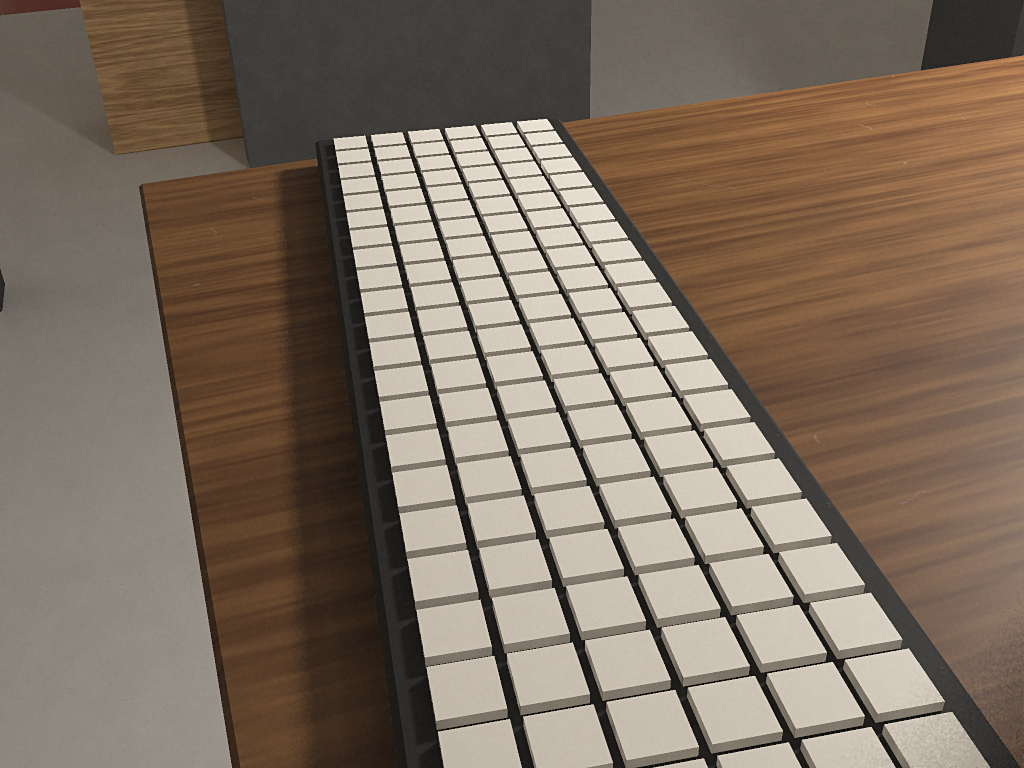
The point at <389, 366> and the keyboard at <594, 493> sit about 9.4 centimeters from each other.
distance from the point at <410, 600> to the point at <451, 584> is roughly 1.1 centimeters
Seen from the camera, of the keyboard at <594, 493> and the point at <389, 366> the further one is the point at <389, 366>.
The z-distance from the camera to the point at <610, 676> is 24.9 centimeters.
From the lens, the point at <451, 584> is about 27.5 centimeters away.
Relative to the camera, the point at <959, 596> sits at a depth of 29.1 centimeters.
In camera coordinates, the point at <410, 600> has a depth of 27.5 centimeters.
